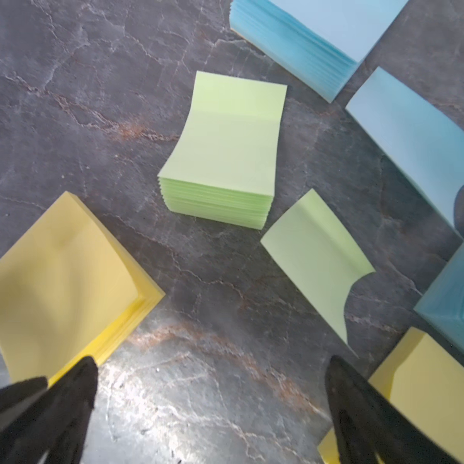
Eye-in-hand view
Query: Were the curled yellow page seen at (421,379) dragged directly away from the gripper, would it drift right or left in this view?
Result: Right.
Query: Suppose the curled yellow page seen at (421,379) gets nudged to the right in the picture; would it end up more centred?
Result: No.
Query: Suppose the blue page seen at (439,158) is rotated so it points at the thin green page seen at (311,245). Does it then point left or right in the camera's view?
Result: Left.
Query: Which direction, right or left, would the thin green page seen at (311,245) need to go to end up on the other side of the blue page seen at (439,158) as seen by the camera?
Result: Right.
